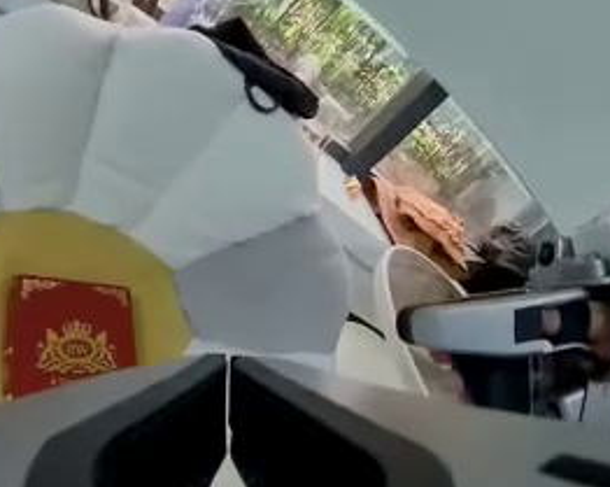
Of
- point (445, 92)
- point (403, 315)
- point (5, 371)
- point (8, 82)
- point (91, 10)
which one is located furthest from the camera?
point (445, 92)

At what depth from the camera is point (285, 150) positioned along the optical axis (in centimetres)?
61.2

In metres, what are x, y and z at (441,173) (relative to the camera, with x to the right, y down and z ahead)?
(0.575, -0.279, 1.447)

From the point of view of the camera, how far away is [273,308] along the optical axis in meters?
0.62

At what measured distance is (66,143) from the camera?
0.46 meters

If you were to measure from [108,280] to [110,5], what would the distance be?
58.8 cm

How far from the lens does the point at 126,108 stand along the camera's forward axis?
0.49 metres

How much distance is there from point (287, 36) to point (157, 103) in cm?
83.7

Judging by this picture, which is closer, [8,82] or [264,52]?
[8,82]

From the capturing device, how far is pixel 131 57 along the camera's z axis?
0.47 meters

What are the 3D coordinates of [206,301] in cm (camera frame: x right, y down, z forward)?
(-17.5, 10.8, 61.7)

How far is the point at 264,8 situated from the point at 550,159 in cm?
111.2

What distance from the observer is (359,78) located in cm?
117.4

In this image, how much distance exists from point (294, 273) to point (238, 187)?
0.593 feet

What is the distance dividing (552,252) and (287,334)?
17.89 inches

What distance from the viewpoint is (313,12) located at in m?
1.07

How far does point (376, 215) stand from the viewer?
109.7 centimetres

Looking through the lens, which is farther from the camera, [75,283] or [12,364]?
[75,283]

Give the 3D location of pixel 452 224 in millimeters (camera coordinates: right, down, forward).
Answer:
(492, -54, 1164)

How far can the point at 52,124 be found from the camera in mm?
424

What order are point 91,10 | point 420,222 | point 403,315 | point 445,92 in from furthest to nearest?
point 420,222
point 445,92
point 91,10
point 403,315

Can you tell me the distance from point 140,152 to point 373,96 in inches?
34.93

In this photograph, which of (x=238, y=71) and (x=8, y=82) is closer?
(x=8, y=82)
